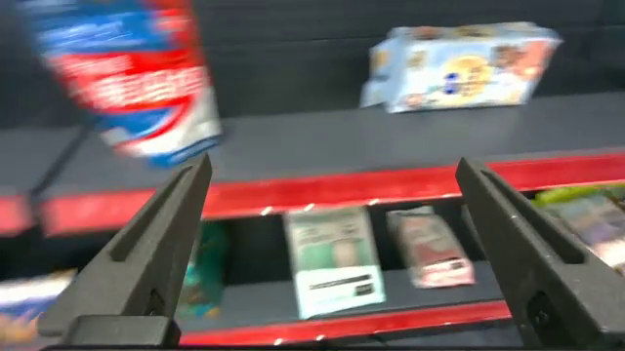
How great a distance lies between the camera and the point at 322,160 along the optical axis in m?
0.38

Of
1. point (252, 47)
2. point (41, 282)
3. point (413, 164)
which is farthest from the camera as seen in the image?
point (41, 282)

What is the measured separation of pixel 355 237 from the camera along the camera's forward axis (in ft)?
2.27

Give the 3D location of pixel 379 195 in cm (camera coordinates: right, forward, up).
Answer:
(7.8, 37.8, -1.7)

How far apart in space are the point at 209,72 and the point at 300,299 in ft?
1.53

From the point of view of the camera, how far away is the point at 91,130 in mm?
459

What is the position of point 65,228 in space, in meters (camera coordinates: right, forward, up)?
(-0.301, 0.395, -0.059)

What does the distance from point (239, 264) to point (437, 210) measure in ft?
1.68

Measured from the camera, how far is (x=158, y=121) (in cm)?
35.8

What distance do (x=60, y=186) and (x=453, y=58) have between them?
50.7cm

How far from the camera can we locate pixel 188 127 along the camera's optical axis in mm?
375

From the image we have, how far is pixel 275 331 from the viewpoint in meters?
0.66

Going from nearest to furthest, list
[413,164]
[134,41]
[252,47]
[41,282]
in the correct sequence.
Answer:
[134,41]
[413,164]
[252,47]
[41,282]

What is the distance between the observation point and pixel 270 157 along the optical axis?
394mm

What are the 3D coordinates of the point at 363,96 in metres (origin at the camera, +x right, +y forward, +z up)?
(0.082, 0.514, 0.135)

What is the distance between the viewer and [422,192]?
380mm

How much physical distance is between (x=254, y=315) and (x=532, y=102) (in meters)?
0.63

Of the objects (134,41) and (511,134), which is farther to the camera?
(511,134)

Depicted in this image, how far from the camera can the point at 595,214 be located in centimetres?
78.9

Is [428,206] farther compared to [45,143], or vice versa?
[428,206]

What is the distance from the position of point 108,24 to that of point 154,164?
157 millimetres

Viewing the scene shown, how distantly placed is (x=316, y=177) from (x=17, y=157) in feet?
1.28
